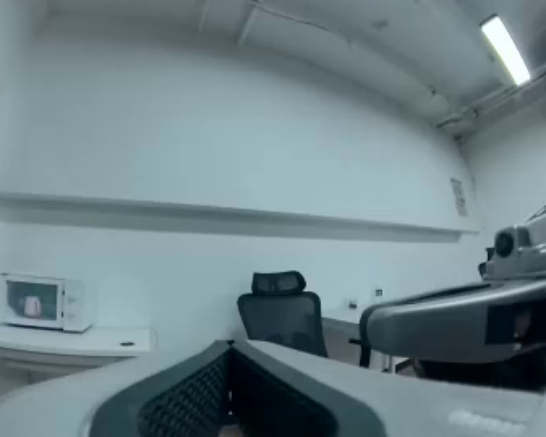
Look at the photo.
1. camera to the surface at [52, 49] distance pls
1.20 meters
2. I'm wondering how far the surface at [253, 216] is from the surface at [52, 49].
2.10 meters
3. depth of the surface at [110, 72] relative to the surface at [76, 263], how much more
0.21 meters
